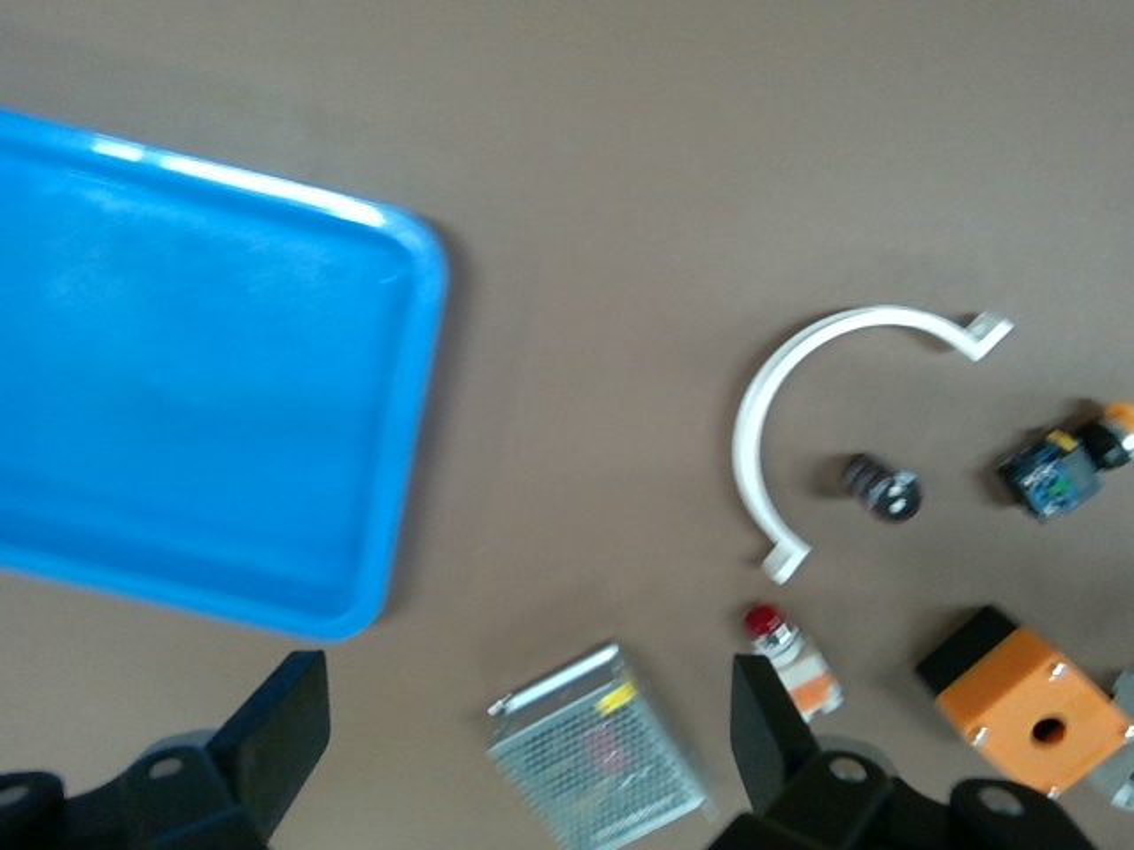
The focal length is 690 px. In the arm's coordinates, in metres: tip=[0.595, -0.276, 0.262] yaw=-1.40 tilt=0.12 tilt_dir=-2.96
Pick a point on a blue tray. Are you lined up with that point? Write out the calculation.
Blue tray: at (218, 328)
Where the gripper would land: (555, 445)
Offset right in the image ≈ -0.199 m
Offset up in the image ≈ 0.075 m
Image right, in the arm's axes = (cos(yaw), sin(yaw)) = (cos(-1.40), sin(-1.40)) = (0.170, -0.985)
Image up, in the arm's axes = (-sin(yaw), cos(yaw)) = (0.985, 0.170)
Move = offset right × image right + offset up × image up = -0.199 × (0.170, -0.985) + 0.075 × (0.985, 0.170) = (0.040, 0.209) m
New position = tip + move = (0.595, -0.276) + (0.040, 0.209) = (0.635, -0.067) m
Length of the move = √(0.040² + 0.209²) = 0.213 m
Lined up (within 0.02 m)? 0.213 ≥ 0.02, so no
